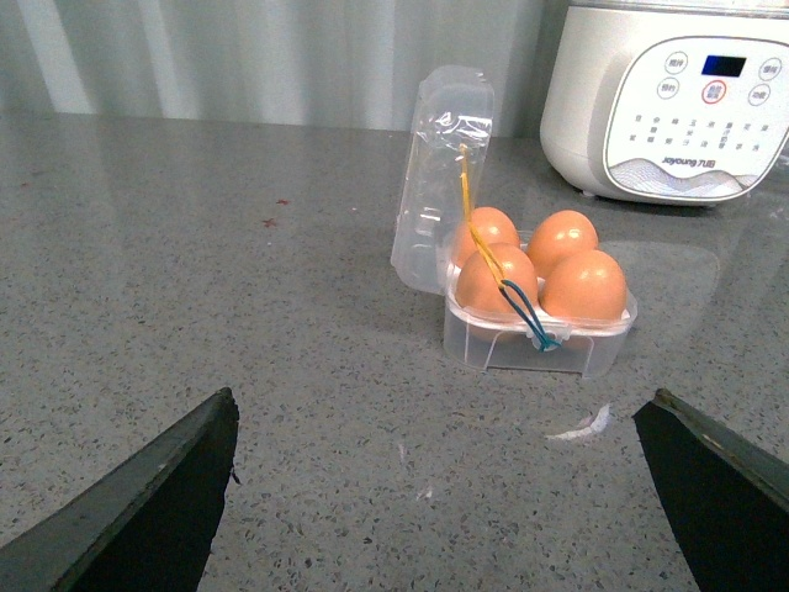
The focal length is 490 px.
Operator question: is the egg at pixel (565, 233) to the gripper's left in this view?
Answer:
nope
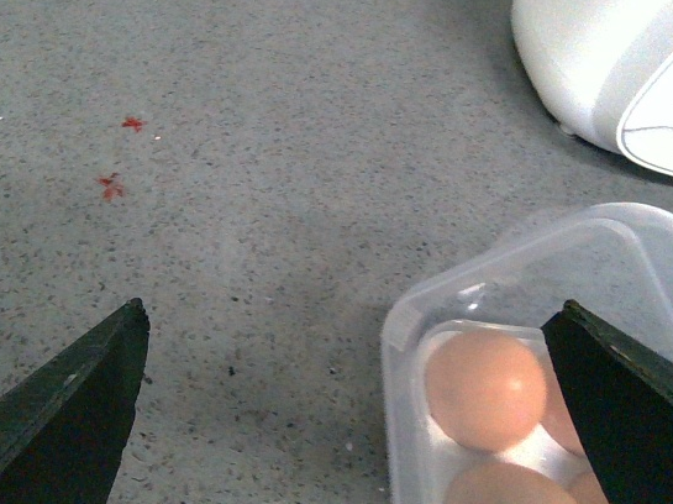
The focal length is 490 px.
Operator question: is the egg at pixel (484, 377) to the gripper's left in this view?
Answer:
nope
